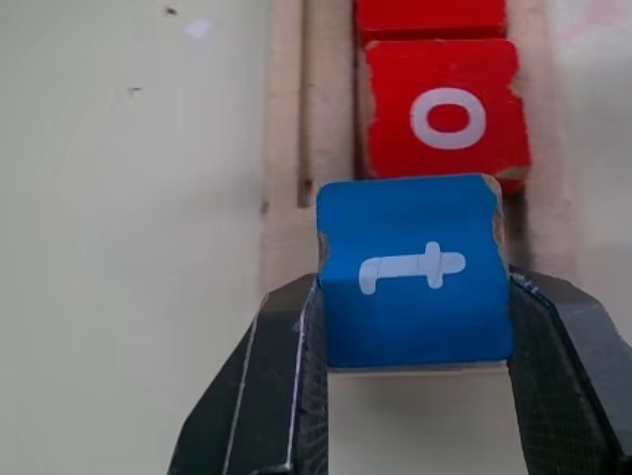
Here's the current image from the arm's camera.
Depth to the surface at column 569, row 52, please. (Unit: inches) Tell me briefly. Roughly 4.8 inches from the viewpoint.
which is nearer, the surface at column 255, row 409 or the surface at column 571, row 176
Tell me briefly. The surface at column 255, row 409, I think.
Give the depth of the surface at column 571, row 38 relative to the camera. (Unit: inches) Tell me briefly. Roughly 4.9 inches.
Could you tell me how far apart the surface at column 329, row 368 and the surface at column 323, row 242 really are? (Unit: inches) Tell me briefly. Approximately 0.8 inches.
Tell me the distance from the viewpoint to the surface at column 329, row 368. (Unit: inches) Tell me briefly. Maybe 3.6 inches.
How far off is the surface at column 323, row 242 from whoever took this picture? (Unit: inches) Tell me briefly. Around 3.8 inches.
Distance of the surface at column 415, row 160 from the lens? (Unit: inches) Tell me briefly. Roughly 4.2 inches.
